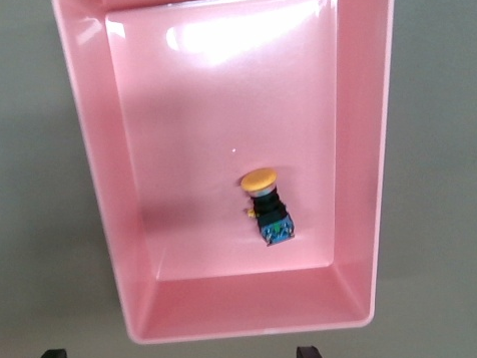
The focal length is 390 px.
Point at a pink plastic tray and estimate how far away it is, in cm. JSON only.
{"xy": [211, 76], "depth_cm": 38.4}
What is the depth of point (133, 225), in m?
0.416
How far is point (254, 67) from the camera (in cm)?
38.0
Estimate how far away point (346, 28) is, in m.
0.349
